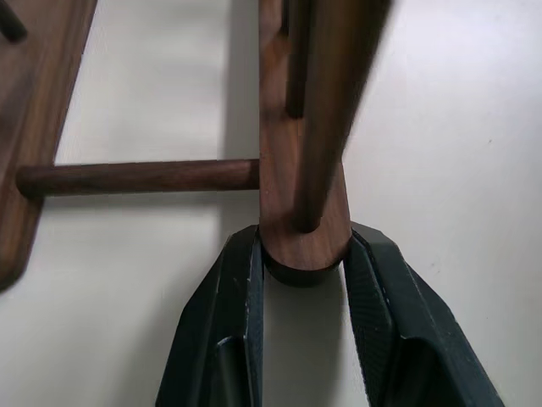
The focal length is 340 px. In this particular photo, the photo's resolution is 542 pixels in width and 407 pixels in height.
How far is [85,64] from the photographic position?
0.143m

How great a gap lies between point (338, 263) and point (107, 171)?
3.05 inches

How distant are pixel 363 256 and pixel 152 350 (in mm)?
64

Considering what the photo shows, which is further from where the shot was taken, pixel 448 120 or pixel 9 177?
pixel 448 120

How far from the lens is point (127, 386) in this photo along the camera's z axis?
8.8cm

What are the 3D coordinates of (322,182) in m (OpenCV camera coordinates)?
(0.010, -0.005, 0.069)

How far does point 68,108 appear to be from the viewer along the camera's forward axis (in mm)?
132

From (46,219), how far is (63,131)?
1.48 inches

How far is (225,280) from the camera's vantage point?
2.77 inches

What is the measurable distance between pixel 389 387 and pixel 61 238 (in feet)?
0.339

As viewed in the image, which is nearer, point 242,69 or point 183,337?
point 183,337

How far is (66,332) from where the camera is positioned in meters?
0.092

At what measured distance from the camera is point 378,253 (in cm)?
7.4

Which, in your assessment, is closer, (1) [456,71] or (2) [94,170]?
(2) [94,170]

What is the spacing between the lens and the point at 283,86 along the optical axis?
0.361 feet

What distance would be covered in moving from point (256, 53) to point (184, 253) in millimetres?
95

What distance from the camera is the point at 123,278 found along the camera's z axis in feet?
0.327

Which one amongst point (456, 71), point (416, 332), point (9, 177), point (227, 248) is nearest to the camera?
point (416, 332)

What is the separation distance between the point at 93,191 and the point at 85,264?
2.4 centimetres

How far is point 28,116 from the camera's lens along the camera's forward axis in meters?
0.115

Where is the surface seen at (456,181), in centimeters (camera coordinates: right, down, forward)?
(6.7, -0.9, 11.9)

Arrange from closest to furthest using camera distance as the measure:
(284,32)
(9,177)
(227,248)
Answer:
(227,248) → (9,177) → (284,32)

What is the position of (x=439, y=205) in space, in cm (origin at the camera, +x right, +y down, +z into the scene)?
(5.8, 0.0, 11.4)
